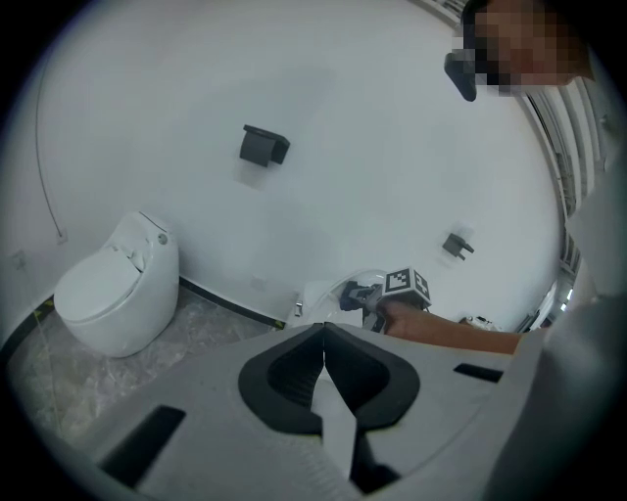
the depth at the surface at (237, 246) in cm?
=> 74.3 centimeters
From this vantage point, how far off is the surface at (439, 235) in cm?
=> 70.1 centimeters
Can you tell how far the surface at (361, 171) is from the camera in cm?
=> 59.4 centimeters
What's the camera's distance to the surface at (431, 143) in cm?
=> 51.3 centimeters
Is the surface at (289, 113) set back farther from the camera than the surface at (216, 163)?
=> no
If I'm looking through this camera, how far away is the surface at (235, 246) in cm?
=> 74.4 centimeters
